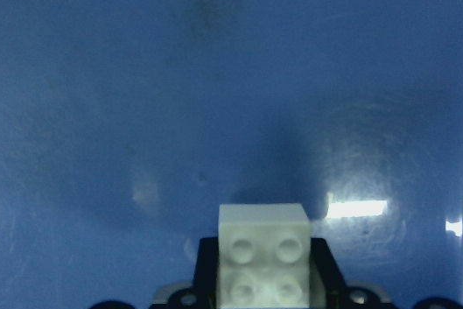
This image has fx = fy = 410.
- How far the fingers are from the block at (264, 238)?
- about 1.9 cm
